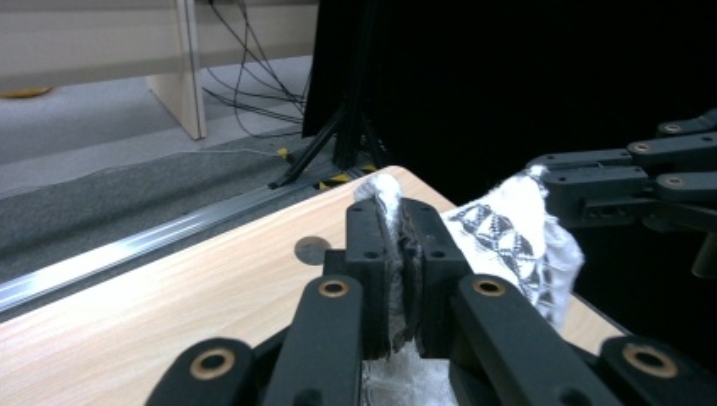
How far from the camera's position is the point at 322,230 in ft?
1.647

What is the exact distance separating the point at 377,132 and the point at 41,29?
111.5 centimetres

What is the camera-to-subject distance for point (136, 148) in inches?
59.34

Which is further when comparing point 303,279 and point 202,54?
point 202,54

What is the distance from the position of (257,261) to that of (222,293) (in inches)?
2.27

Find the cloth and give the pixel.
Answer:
[508, 235]

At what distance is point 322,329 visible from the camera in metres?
0.059

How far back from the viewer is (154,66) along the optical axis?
1353mm

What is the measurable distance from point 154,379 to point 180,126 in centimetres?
157.8

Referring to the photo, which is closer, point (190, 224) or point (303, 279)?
point (303, 279)

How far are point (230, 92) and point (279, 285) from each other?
1.777 metres

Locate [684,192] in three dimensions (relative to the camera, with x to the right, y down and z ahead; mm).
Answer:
(124, -4, 138)

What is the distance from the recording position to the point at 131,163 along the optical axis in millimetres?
1435

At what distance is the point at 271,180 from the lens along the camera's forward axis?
5.003ft

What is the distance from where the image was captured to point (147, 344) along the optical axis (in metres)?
0.348

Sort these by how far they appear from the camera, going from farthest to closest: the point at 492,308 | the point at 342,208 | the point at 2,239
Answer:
the point at 2,239, the point at 342,208, the point at 492,308

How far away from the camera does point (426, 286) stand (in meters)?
0.077

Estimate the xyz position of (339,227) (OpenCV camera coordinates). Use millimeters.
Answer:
(-28, 34, 513)
